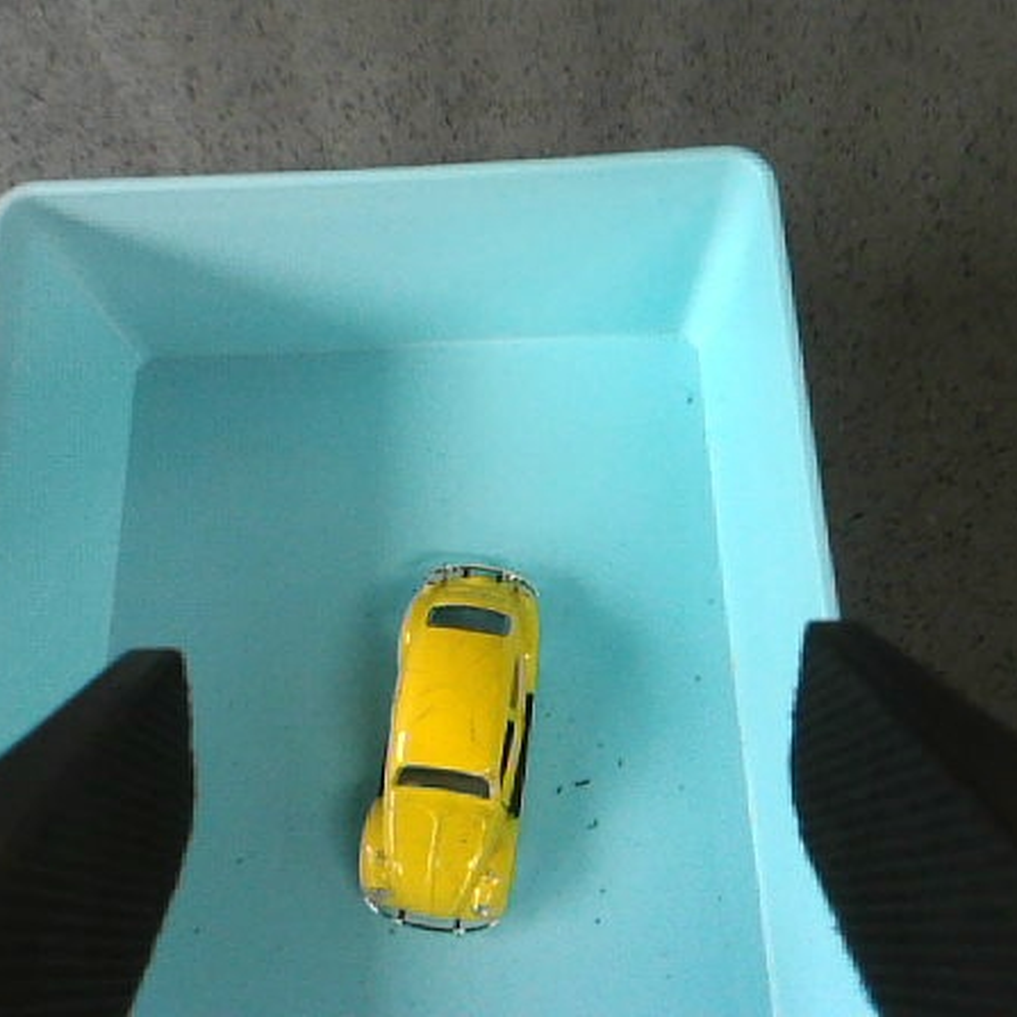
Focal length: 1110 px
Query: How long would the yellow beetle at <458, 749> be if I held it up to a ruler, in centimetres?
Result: roughly 11.4 cm
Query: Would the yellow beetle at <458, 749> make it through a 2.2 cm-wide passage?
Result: no
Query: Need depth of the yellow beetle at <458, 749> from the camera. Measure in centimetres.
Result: roughly 34.0 cm
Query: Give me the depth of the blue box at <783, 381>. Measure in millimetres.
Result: roughly 324 mm
